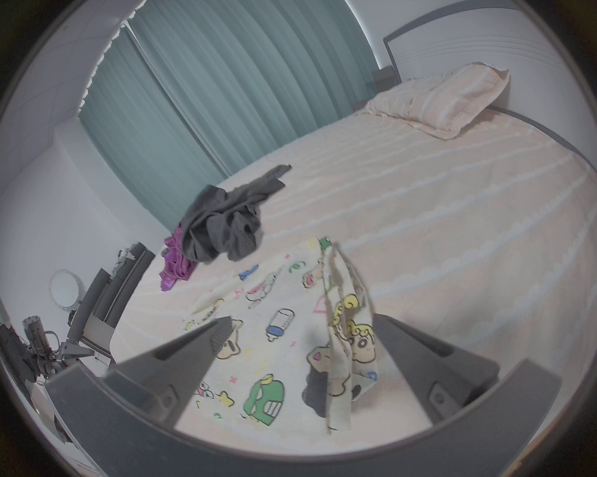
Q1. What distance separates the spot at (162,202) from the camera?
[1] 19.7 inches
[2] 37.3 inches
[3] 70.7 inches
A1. [3]

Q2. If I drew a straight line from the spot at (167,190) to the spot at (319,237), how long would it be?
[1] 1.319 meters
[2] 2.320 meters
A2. [2]

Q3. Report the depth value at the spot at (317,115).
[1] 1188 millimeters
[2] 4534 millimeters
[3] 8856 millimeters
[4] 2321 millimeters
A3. [1]

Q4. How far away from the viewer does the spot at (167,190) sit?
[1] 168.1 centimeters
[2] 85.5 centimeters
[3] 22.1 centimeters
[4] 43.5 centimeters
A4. [1]

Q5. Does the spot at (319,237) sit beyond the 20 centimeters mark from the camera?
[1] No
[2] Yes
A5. [2]

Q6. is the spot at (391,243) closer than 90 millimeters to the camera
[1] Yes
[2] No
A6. [2]

